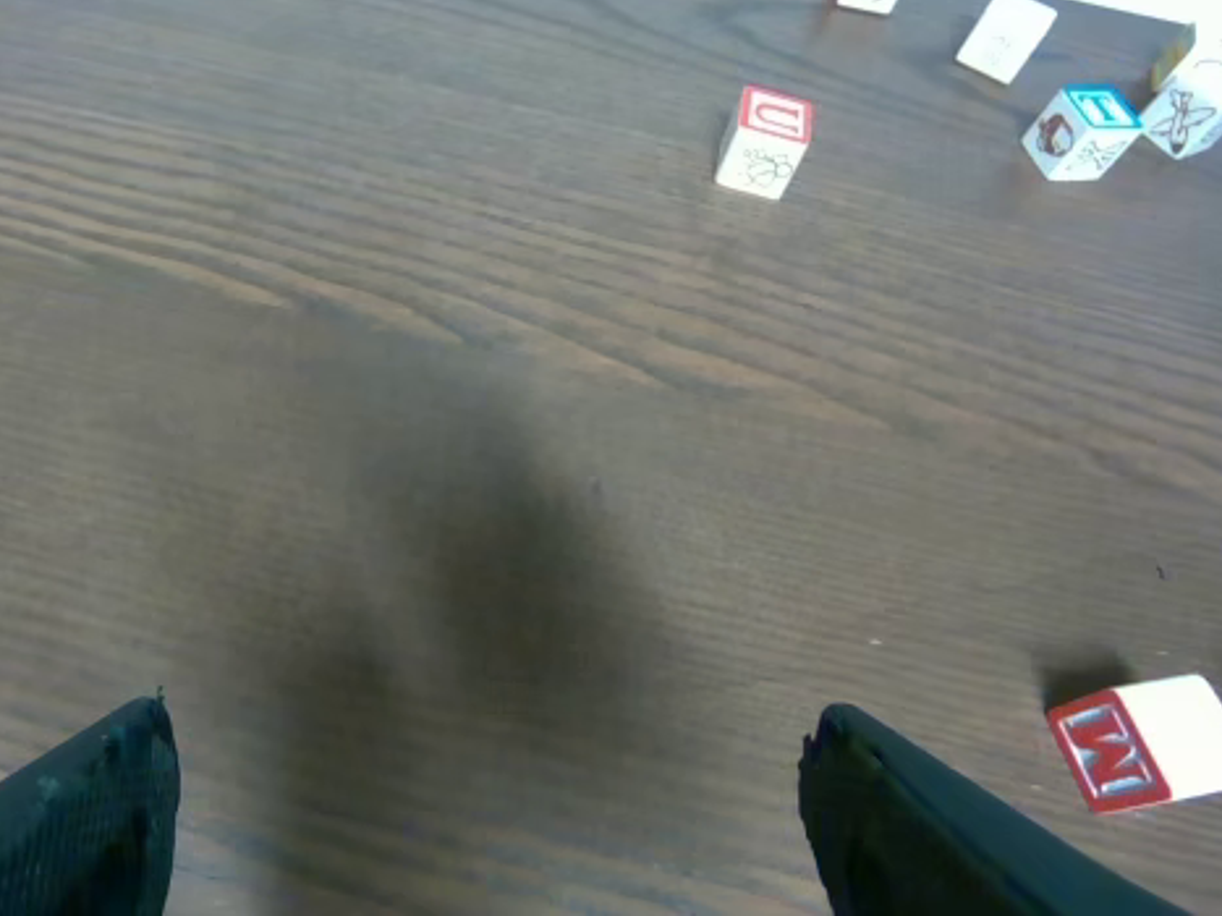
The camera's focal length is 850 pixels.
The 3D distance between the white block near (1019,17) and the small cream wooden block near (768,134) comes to 19.6 cm.
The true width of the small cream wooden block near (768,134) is 3.2 cm.
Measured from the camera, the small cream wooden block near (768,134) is 34.5 cm away.
